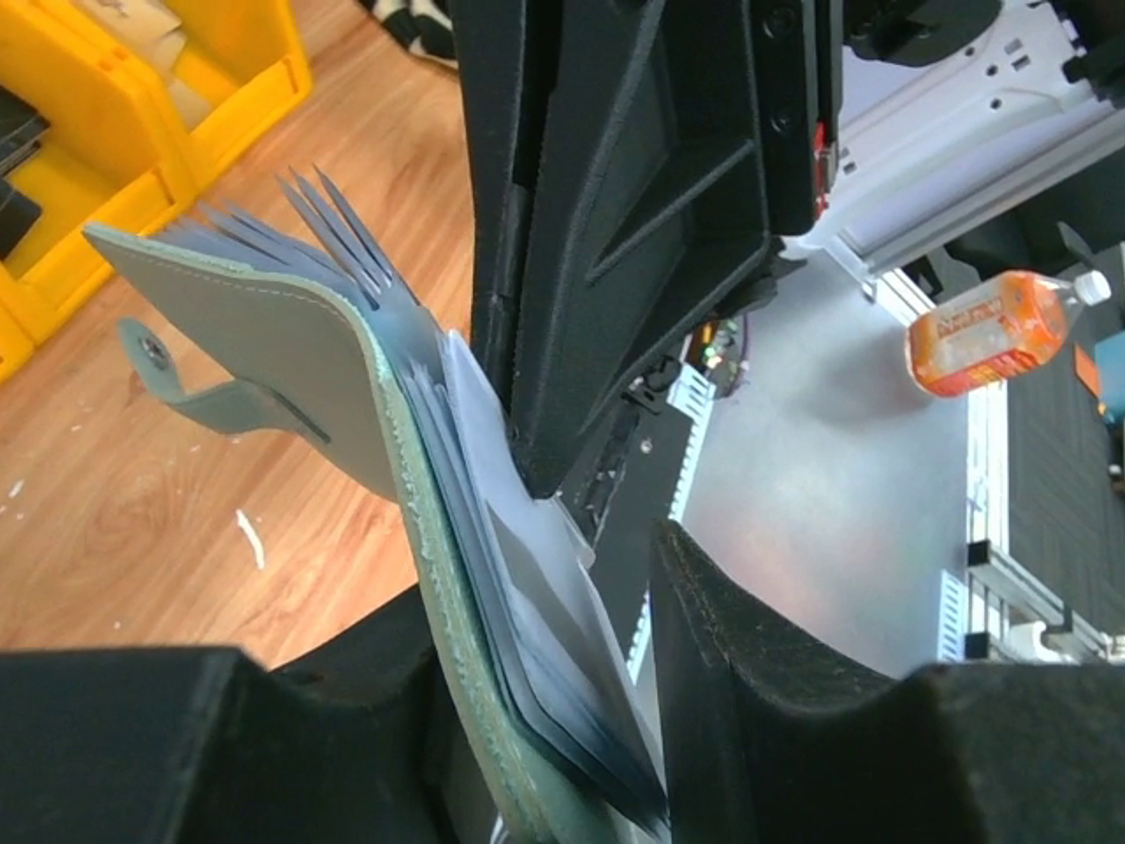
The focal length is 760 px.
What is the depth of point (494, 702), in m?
0.09
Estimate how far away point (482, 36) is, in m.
0.12
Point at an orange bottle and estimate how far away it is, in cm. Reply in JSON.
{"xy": [994, 333], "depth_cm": 79.7}
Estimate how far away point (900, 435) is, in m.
0.83
